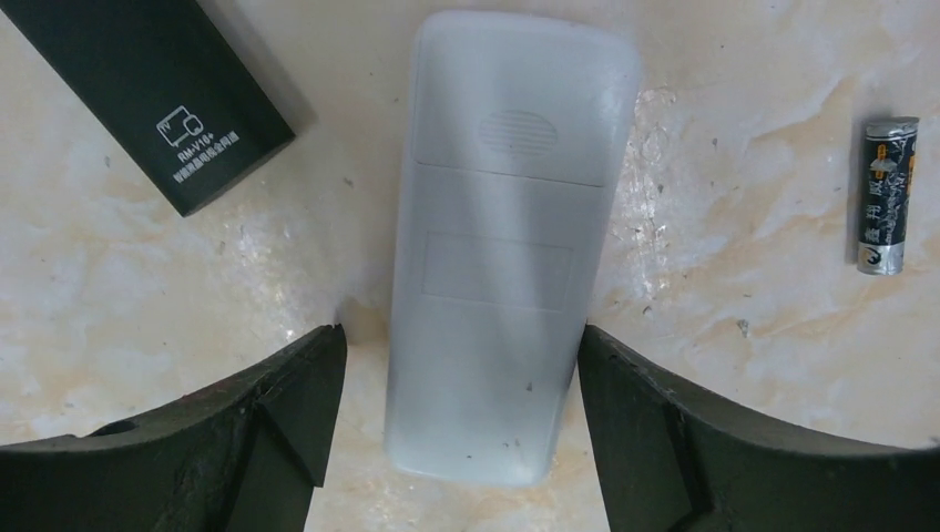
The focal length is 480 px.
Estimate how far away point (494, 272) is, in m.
0.126
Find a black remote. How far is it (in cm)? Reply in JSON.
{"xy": [144, 93], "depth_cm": 11.7}
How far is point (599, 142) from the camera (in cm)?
11.3
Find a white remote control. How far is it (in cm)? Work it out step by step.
Position in the image: (503, 245)
Edge pixels: (397, 238), (599, 259)
Span in the image = √((599 − 397)² + (259 − 238)²) = 203 px
Physical span ≈ 5.3 cm
Distance from the camera = focal length × physical span ÷ span in the image = 480 × 5.3 ÷ 203 = 12.5 cm
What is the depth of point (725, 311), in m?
0.147
